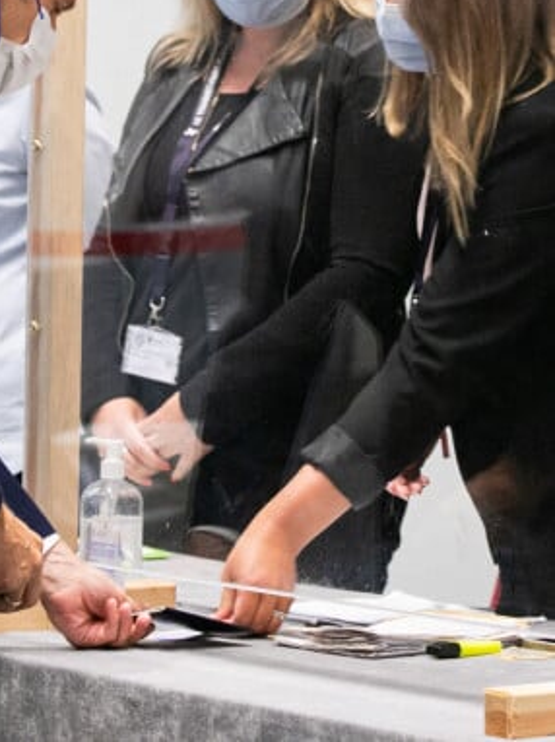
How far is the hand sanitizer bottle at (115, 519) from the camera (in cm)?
601.6
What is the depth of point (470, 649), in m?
5.725
